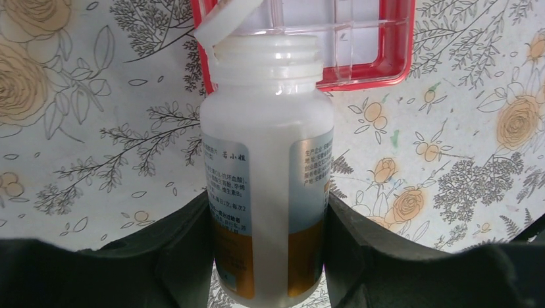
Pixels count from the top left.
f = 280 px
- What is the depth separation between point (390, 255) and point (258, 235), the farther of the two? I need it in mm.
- About 38 mm
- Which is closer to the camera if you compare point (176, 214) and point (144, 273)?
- Point (144, 273)
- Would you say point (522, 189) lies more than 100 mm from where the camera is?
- Yes
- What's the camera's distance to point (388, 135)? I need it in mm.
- About 190 mm
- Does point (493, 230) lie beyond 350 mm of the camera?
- No
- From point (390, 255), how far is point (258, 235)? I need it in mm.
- About 49 mm
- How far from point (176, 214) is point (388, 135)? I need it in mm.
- About 148 mm
